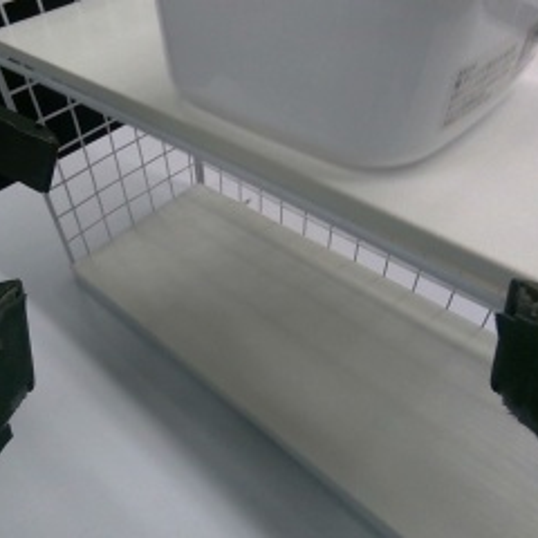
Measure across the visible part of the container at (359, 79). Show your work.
True span ≈ 12.4 cm
Opposite edges: (175, 84), (509, 84)
Span in pixels = 509 - 175 = 334 px
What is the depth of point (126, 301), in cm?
38.3
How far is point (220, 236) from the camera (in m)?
0.43
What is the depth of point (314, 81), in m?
0.15
